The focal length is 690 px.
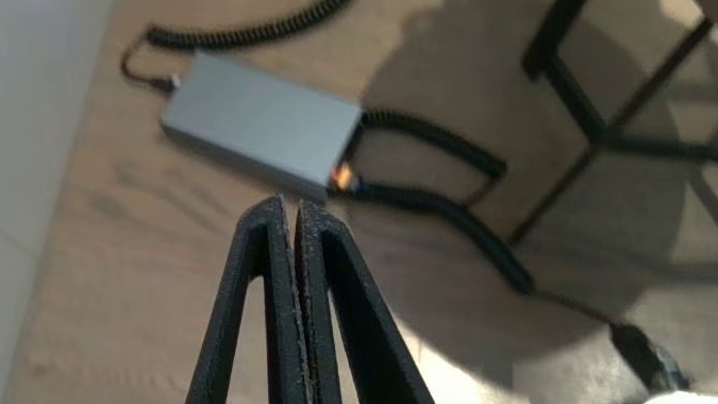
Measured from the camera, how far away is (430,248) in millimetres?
831

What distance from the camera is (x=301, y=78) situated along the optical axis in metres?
0.903

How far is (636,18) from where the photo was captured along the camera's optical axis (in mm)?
968

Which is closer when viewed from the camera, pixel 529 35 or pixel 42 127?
pixel 42 127

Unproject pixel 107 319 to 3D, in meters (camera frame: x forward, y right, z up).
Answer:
(0.763, -0.291, -0.136)

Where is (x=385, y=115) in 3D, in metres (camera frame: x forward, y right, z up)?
(0.872, 0.028, 0.105)

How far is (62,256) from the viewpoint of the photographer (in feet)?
2.586

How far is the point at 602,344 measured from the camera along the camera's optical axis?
0.811 metres

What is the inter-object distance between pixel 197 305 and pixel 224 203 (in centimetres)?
13.1

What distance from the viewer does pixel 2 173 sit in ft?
2.102

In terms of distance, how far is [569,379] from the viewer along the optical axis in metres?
0.790

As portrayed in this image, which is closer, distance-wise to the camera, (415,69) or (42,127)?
(42,127)

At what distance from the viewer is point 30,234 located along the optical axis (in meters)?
0.737

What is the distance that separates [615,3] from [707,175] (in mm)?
249

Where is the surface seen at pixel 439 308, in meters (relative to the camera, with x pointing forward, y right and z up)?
(0.804, 0.088, -0.122)

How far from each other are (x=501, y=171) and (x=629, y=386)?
0.898 ft

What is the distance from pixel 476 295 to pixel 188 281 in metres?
0.329

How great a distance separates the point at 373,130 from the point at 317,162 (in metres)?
0.131

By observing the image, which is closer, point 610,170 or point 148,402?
point 148,402

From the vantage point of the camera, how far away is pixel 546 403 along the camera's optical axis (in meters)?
0.776

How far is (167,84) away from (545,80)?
0.475m
